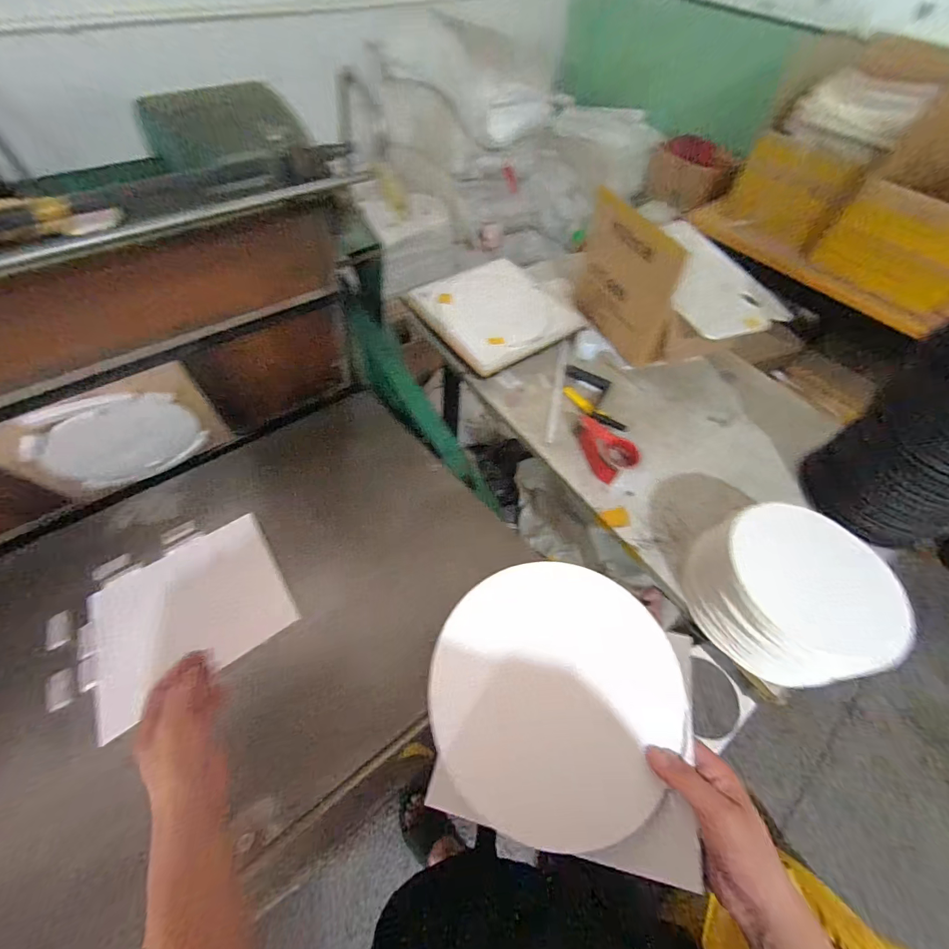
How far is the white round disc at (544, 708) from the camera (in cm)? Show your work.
Edge pixels: (562, 563), (562, 854)
Physical size ≈ 28.9 cm
Size in the image = 854 − 563 = 291 px
Focal length ≈ 410 px
Distance = focal length × physical size / size in the image = 410 × 28.9 / 291 = 40.7 cm
